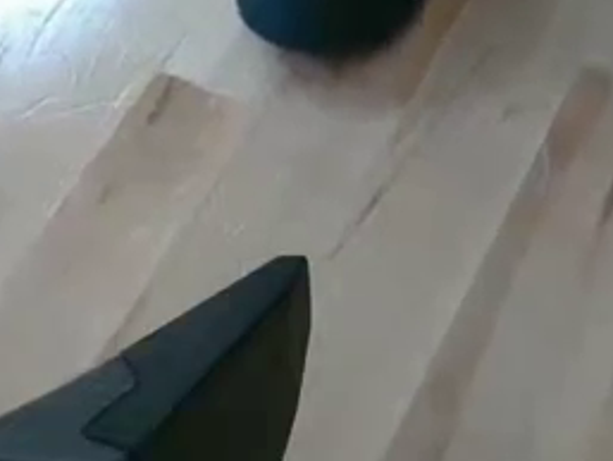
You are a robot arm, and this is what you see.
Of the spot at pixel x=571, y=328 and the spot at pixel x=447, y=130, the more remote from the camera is the spot at pixel x=447, y=130.
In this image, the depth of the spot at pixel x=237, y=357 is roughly 3.2 in.
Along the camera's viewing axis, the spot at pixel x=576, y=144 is 8.5 in out.
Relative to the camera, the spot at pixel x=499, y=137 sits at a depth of 8.8 in.
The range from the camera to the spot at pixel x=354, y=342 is 8.5 in.
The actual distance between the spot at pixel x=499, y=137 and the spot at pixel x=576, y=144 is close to 0.9 in.
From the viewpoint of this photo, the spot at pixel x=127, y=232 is 9.8 in away.
